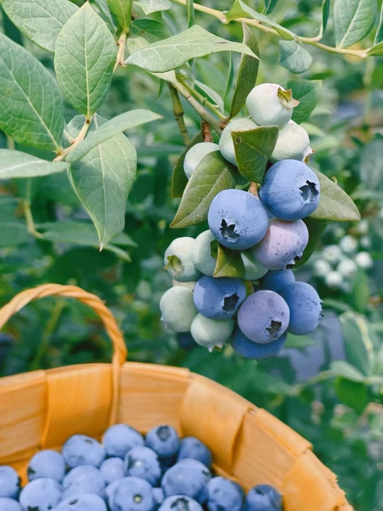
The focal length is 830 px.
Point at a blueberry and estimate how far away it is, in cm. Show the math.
Pixel: (237, 219)
Edge pixels: (216, 195), (258, 241)
Span in the image = √((258 − 216)² + (241 − 195)²) = 62 px
True span ≈ 1.7 cm
Distance from the camera = focal length × true span / span in the image = 830 × 1.7 / 62 = 22.8 cm
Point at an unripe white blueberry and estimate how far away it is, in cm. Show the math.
Pixel: (270, 105)
Edge pixels: (246, 98), (292, 110)
Span in the image = √((292 − 246)² + (110 − 98)²) = 48 px
True span ≈ 1.3 cm
Distance from the camera = focal length × true span / span in the image = 830 × 1.3 / 48 = 22.5 cm
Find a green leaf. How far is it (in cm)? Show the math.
Pixel: (183, 49)
Edge pixels: (126, 61), (248, 47)
Span in the image = √((248 − 126)² + (61 − 47)²) = 123 px
True span ≈ 3.5 cm
Distance from the camera = focal length × true span / span in the image = 830 × 3.5 / 123 = 23.6 cm
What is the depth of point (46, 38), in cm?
25.1
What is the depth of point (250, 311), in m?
0.259
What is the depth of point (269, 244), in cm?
23.5
